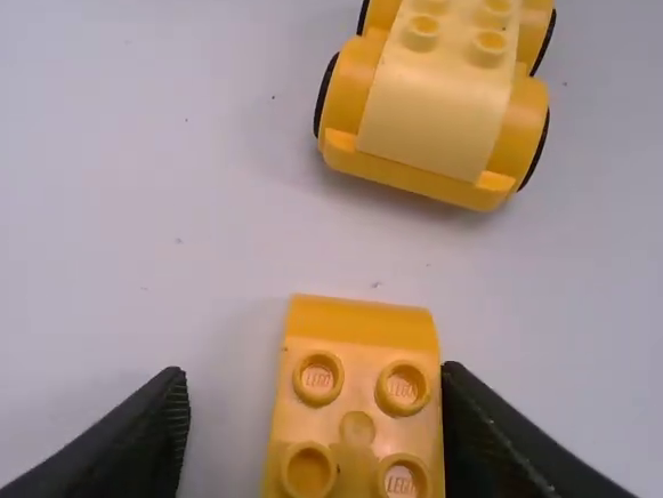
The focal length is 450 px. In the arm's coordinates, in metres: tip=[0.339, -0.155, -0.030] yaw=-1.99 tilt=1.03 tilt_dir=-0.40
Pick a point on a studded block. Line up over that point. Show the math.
Studded block: pixel (358, 396)
Spot straight below the gripper: (313, 389)
Offset right in the image ≈ 0.008 m
Offset up in the image ≈ -0.003 m
Image right, in the arm's axes = (cos(yaw), sin(yaw)) = (cos(-1.99), sin(-1.99)) = (-0.407, -0.913)
Image up, in the arm's axes = (-sin(yaw), cos(yaw)) = (0.913, -0.407)
Move = offset right × image right + offset up × image up = 0.008 × (-0.407, -0.913) + (-0.003) × (0.913, -0.407) = (-0.006, -0.006) m
New position = tip + move = (0.339, -0.155) + (-0.006, -0.006) = (0.333, -0.161) m
Length of the move = √((-0.006)² + (-0.006)²) = 0.008 m
Already lined up (within 0.02 m)? 0.008 < 0.02, so yes
